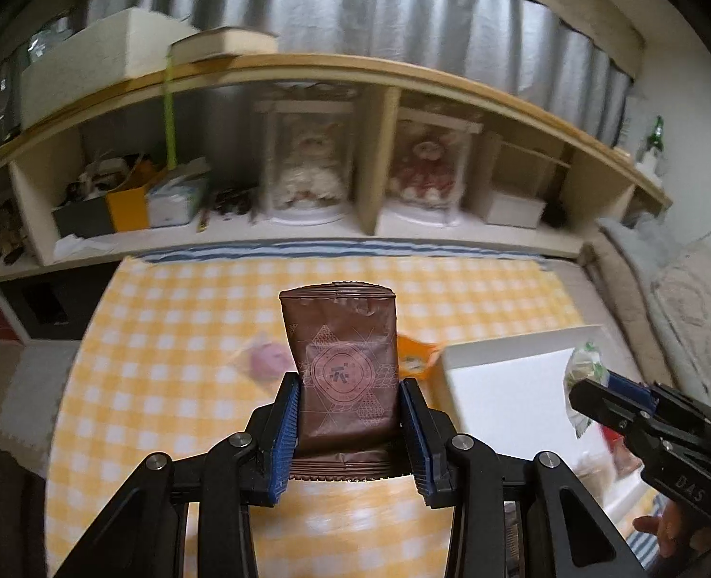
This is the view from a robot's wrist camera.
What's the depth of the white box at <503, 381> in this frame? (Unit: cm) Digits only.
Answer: 32.3
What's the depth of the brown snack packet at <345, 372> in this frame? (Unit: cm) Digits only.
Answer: 11.6
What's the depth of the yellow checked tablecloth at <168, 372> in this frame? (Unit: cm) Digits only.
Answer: 26.5
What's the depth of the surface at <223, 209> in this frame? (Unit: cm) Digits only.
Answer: 51.1
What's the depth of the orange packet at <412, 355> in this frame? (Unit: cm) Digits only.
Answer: 30.6
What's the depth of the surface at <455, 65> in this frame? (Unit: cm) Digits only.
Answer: 55.8
